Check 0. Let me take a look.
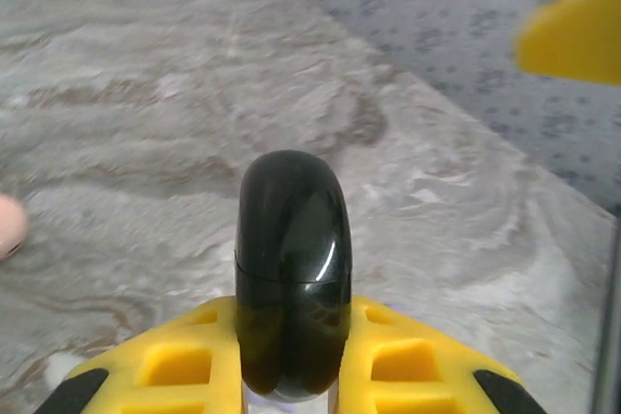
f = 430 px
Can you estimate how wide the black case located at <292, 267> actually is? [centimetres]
1.9 cm
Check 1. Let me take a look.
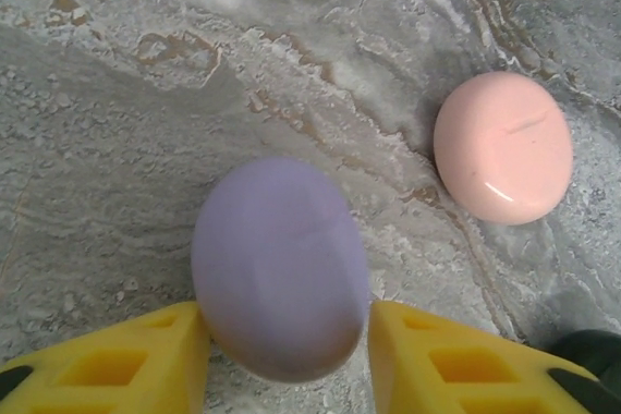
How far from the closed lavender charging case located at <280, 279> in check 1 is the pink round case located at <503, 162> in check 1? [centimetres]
8.6 cm
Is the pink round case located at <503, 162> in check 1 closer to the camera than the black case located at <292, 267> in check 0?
no
